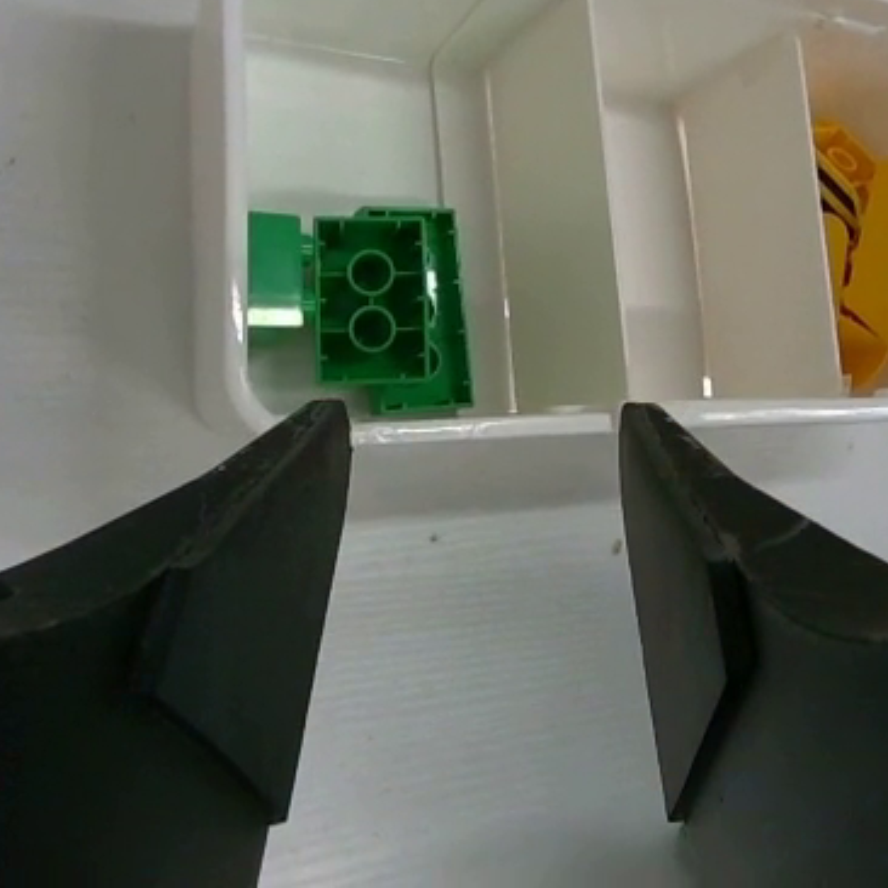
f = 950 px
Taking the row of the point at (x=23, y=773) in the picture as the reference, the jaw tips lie above it.
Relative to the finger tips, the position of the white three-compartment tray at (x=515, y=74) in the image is higher.
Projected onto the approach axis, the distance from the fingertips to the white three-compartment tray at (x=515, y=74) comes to 18.0 cm.
